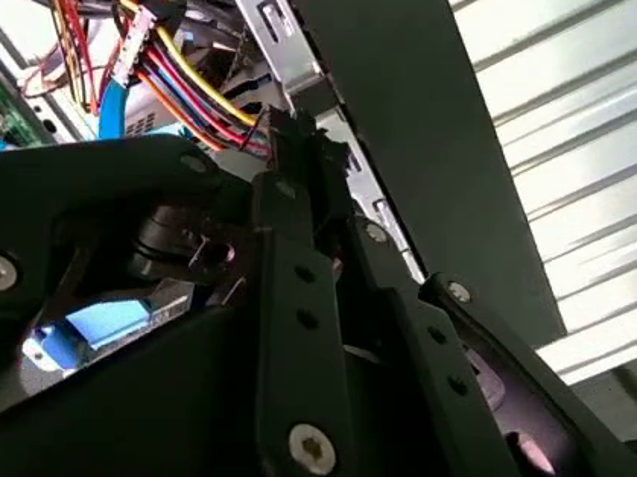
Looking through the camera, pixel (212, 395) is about 74 mm away.
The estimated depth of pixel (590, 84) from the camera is 379 mm.
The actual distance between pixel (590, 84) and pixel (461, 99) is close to 247 mm.
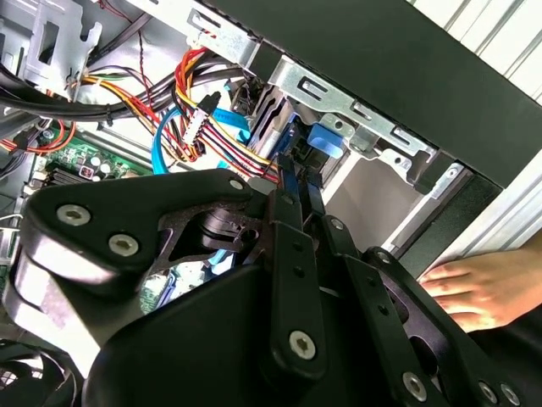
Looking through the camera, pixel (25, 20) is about 251 mm away.
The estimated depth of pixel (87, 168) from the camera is 299 mm.
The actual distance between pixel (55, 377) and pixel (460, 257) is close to 475 mm.
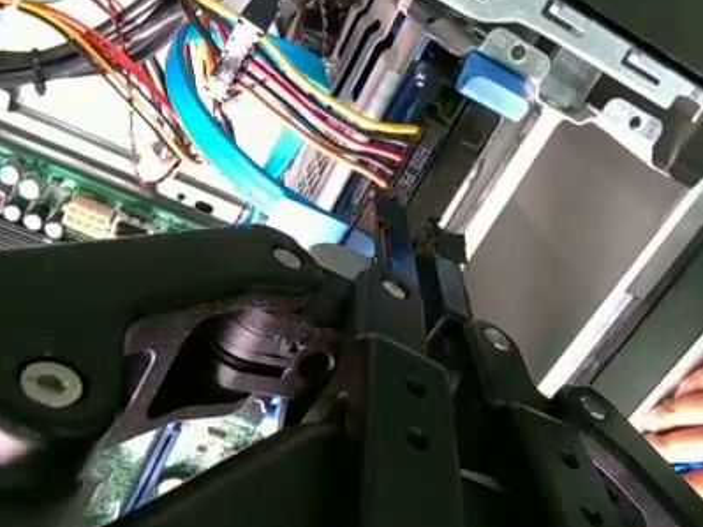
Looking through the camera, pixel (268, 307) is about 106 mm away.
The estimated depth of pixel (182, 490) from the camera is 71 mm.
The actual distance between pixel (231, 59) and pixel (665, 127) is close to 107 mm.
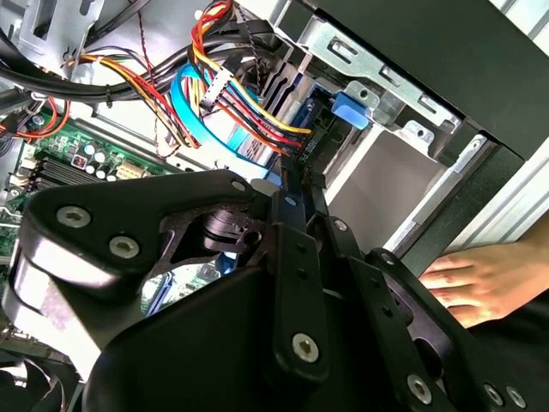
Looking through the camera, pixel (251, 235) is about 115 mm away.
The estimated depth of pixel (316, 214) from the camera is 129 mm.
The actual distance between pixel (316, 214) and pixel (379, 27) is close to 74 mm.
